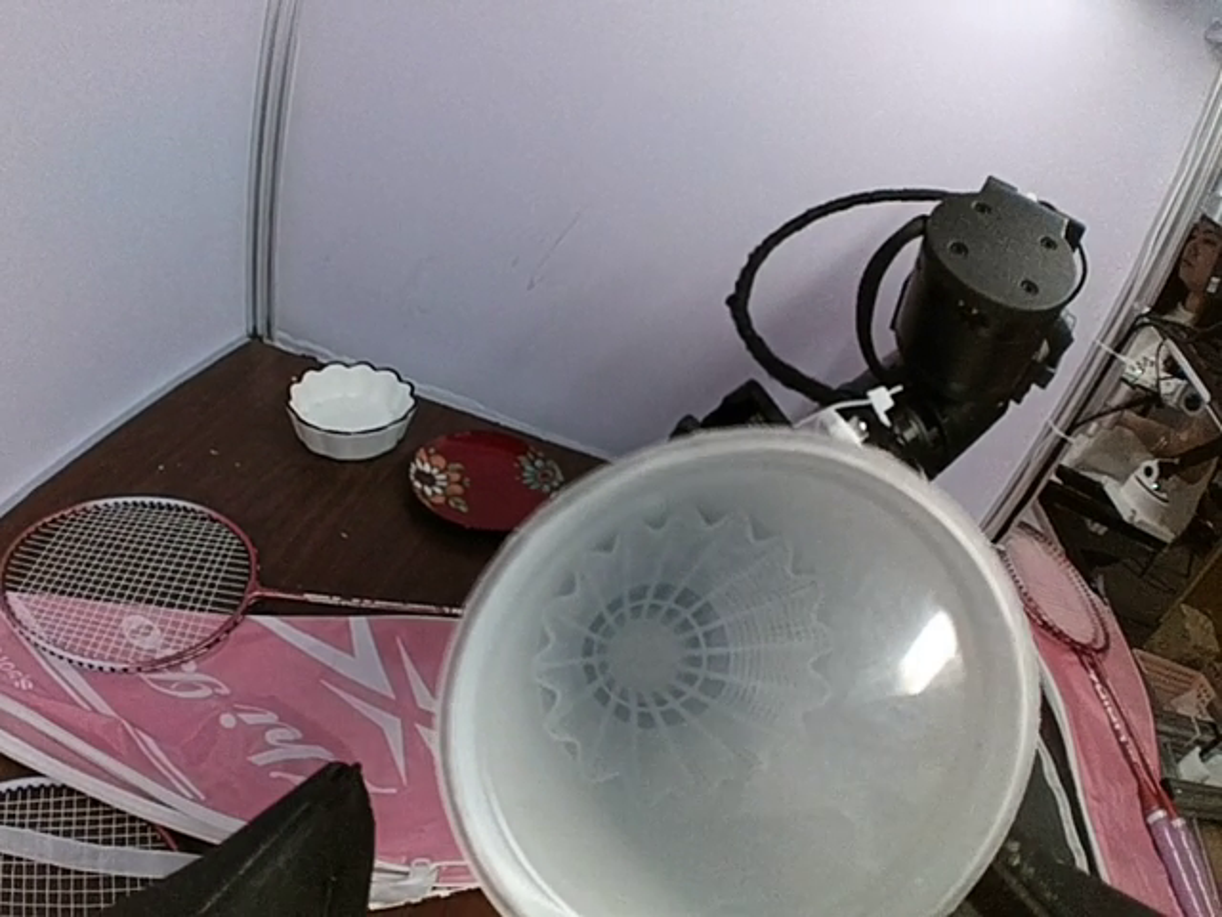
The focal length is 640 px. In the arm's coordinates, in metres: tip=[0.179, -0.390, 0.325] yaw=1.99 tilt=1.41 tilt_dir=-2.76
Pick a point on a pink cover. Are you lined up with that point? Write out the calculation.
Pink cover: at (218, 734)
Spot straight below the gripper: (635, 811)
Offset right in the picture ≈ -0.207 m
Offset up in the picture ≈ 0.135 m
Picture right, in the arm's axes = (cos(yaw), sin(yaw)) = (cos(1.99), sin(1.99)) = (-0.407, 0.913)
Picture up, in the arm's axes = (-sin(yaw), cos(yaw)) = (-0.913, -0.407)
Move = offset right × picture right + offset up × picture up = -0.207 × (-0.407, 0.913) + 0.135 × (-0.913, -0.407) = (-0.039, -0.244) m
New position = tip + move = (0.179, -0.390) + (-0.039, -0.244) = (0.140, -0.634) m
Distance to move = √((-0.039)² + (-0.244)²) = 0.247 m
Lined up (within 0.02 m)? 0.247 ≥ 0.02, so no
